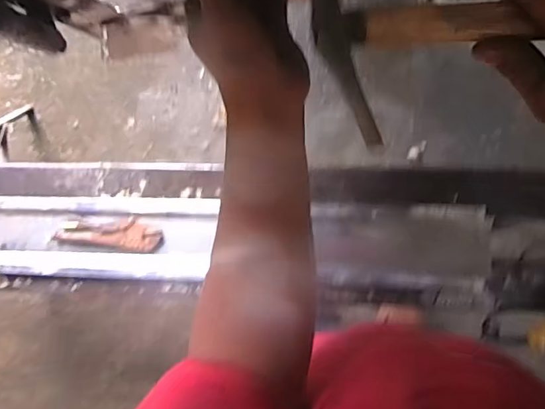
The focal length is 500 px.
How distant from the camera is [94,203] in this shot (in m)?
0.991

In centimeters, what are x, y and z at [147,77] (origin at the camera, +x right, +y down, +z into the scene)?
(-35.3, -36.5, 140.4)

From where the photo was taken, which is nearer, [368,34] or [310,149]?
[368,34]

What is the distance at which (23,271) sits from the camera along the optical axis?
40.16 inches

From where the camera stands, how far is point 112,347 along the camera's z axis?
158.0 cm

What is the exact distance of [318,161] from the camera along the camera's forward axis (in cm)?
140.3

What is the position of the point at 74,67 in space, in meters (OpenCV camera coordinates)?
(-0.560, -0.392, 1.413)

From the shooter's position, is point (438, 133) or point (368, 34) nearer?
point (368, 34)

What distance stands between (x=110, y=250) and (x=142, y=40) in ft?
1.921

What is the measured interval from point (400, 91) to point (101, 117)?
2.823 ft

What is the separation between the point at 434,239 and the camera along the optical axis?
3.080 feet

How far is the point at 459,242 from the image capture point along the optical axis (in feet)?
3.058

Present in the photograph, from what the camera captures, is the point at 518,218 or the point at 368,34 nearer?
the point at 368,34

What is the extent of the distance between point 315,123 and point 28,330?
3.560 ft

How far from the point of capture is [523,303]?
962mm

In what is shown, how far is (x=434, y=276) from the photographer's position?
94.8 centimetres

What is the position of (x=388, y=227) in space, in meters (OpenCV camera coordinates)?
(0.222, 0.040, 0.948)

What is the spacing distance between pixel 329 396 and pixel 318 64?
1085 mm

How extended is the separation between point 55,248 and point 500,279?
865 mm

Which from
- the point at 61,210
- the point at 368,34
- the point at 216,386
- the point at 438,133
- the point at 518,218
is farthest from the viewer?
the point at 438,133

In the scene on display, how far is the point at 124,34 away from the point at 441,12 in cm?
33.4

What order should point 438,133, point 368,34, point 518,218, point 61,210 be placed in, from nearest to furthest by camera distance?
point 368,34 < point 518,218 < point 61,210 < point 438,133

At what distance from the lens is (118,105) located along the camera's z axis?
4.731 ft
